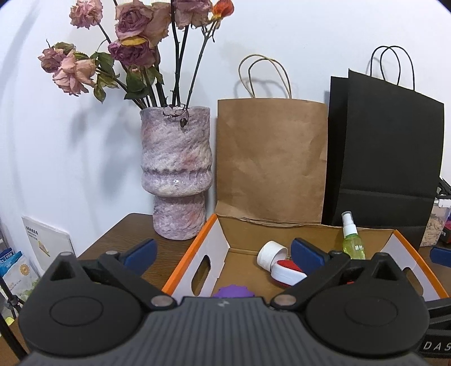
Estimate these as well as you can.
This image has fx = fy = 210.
Operator: Want the black paper bag at pixel column 386, row 135 closer to the image centre? Push it from which side, left or right?
Robot: Right.
Operator: In a list sorted by increasing x-coordinate, would an object exactly at the image centre come after or before the green spray bottle at pixel column 353, row 245?
Robot: Before.
Operator: In a horizontally flipped, selfie-style version of this photo, is the green spray bottle at pixel column 353, row 245 on the left or right?
Robot: Left.
Operator: If arms enter from the left and right edges of the photo and the nearer arm always does the grasp, should the right arm take the black paper bag at pixel column 386, row 135?
Robot: Yes.
